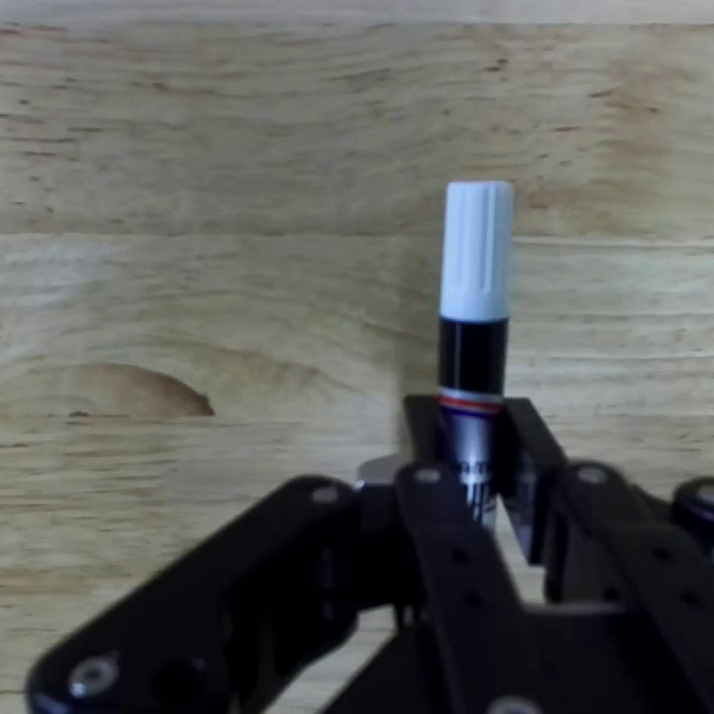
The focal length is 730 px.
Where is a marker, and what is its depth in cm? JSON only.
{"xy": [480, 199], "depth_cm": 15.4}
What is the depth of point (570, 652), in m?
0.089
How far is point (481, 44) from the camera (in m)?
0.180
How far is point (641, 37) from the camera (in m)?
0.180
